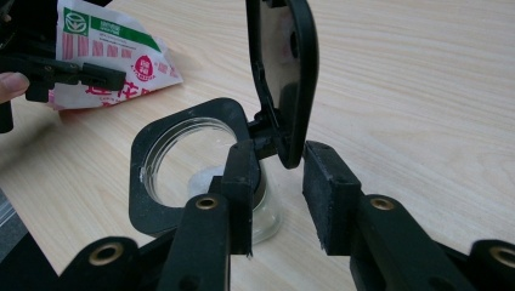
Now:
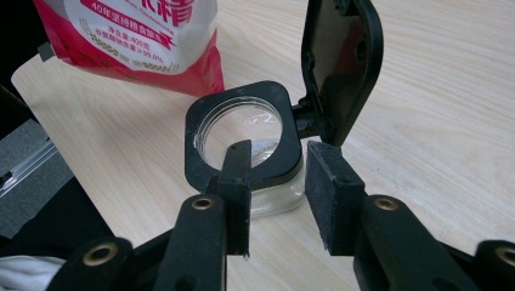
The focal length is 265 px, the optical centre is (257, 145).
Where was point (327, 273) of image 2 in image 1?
out of view
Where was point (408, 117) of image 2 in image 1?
[383, 121]
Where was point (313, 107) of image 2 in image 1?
[271, 121]
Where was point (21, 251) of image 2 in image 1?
out of view
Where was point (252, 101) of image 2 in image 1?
[206, 122]
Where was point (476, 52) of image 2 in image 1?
[442, 49]
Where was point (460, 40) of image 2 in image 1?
[424, 38]
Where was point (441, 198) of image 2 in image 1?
[429, 206]
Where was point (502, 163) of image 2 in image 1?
[487, 160]
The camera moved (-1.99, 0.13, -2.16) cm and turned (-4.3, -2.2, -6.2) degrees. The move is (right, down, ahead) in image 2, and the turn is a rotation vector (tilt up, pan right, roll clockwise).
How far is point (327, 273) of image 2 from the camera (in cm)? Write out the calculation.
Same point in image 1: out of view, so can't triangulate
Depth by eye ≈ 19.5 cm
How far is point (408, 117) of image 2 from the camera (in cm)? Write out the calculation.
Same point in image 1: (383, 121)
Lens distortion: small
Corrected for the turn = (383, 121) rotated by (4.3, 2.2, 6.2) degrees = (400, 115)
Disparity in x = 400 - 408 = -8 px, too small to triangulate
Depth by eye ≈ 23.9 cm
